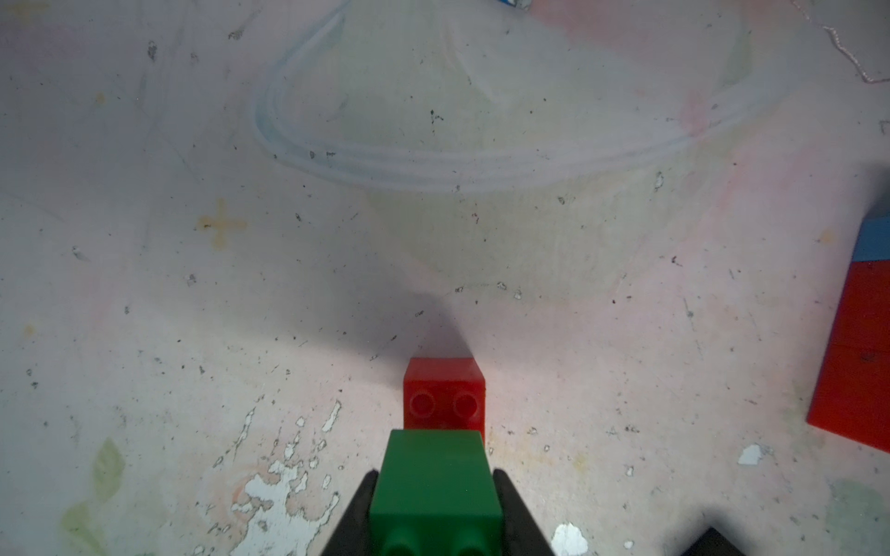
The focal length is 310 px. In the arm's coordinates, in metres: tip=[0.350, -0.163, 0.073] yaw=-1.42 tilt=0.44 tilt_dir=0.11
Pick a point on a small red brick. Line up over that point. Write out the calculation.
Small red brick: pixel (444, 394)
Spot straight below the gripper: (435, 474)
Error right in the image ≈ 0.004 m
Error up in the image ≈ 0.017 m
Image right, in the arm's axes = (cos(yaw), sin(yaw)) = (cos(-1.42), sin(-1.42)) = (0.150, -0.989)
Image up, in the arm's axes = (-sin(yaw), cos(yaw)) = (0.989, 0.150)
Move = error right × image right + error up × image up = 0.004 × (0.150, -0.989) + 0.017 × (0.989, 0.150) = (0.017, -0.001) m
Target = tip + move = (0.350, -0.163) + (0.017, -0.001) = (0.367, -0.164) m
Distance to move = √(0.017² + (-0.001)²) = 0.017 m
Already lined up (within 0.02 m)? 0.017 < 0.02, so yes
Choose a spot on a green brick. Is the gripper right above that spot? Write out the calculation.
Green brick: pixel (435, 477)
Spot straight below the gripper: (435, 474)
Error right in the image ≈ 0.000 m
Error up in the image ≈ 0.008 m
Image right, in the arm's axes = (cos(yaw), sin(yaw)) = (cos(-1.42), sin(-1.42)) = (0.150, -0.989)
Image up, in the arm's axes = (-sin(yaw), cos(yaw)) = (0.989, 0.150)
Move = error right × image right + error up × image up = 0.000 × (0.150, -0.989) + 0.008 × (0.989, 0.150) = (0.008, 0.001) m
Target = tip + move = (0.350, -0.163) + (0.008, 0.001) = (0.358, -0.162) m
Distance to move = √(0.008² + 0.001²) = 0.008 m
Lined up (within 0.02 m)? 0.008 < 0.02, so yes
